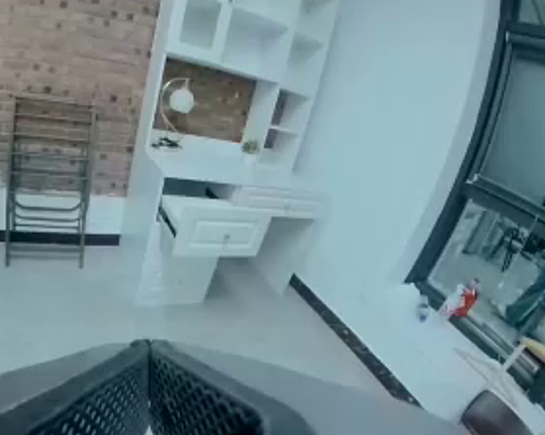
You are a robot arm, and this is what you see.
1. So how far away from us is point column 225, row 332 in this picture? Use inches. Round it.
Approx. 59in.
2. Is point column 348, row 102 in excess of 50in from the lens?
Yep.
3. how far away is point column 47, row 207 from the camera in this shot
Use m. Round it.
Approx. 1.33m.
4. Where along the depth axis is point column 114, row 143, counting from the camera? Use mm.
Approx. 1477mm.
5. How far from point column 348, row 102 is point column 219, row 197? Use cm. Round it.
Approx. 96cm.
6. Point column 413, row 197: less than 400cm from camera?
Yep.
